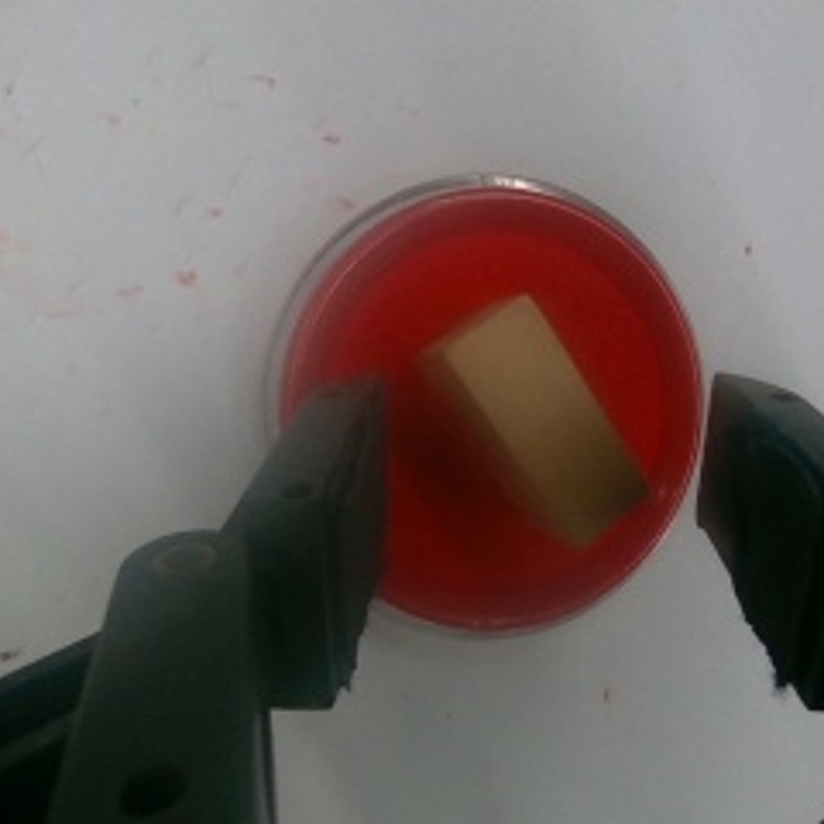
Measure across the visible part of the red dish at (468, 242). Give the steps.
True span: about 8.0 cm
Opposite edges: (388, 200), (612, 590)
Apparent span = sqrt((612 - 388)^2 + (590 - 200)^2) = 450 px
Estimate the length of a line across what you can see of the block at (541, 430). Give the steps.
True span: about 3.7 cm
Opposite edges: (468, 321), (605, 526)
Apparent span = sqrt((605 - 468)^2 + (526 - 321)^2) = 247 px
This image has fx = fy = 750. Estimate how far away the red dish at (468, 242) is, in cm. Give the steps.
Depth = focal length * true span / apparent span = 750 * 8.0 / 450 = 13.3 cm
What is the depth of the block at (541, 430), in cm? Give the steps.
Depth = focal length * true span / apparent span = 750 * 3.7 / 247 = 11.2 cm
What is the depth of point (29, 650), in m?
0.123
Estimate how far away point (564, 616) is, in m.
0.135
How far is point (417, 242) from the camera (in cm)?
12.5
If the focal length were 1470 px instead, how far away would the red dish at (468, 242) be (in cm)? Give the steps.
Depth = focal length * true span / apparent span = 1470 * 8.0 / 450 = 26.1 cm
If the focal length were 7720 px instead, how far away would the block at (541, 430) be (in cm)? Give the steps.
Depth = focal length * true span / apparent span = 7720 * 3.7 / 247 = 115.6 cm
